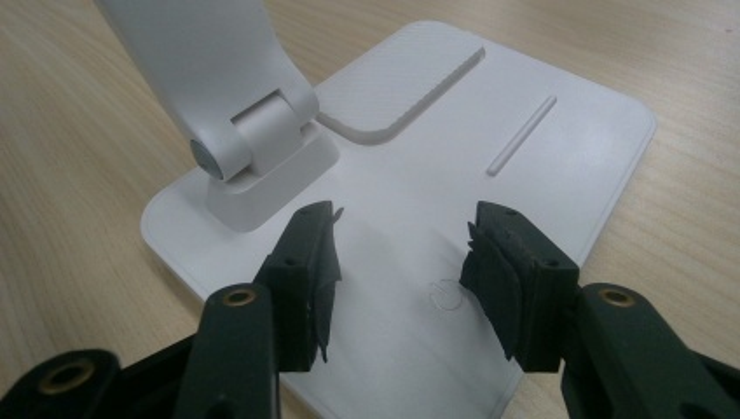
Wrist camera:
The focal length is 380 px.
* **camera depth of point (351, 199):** 126 mm
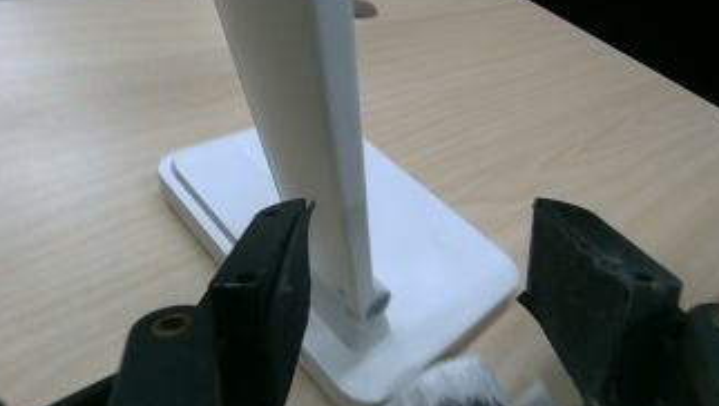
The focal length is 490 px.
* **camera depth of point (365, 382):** 190 mm
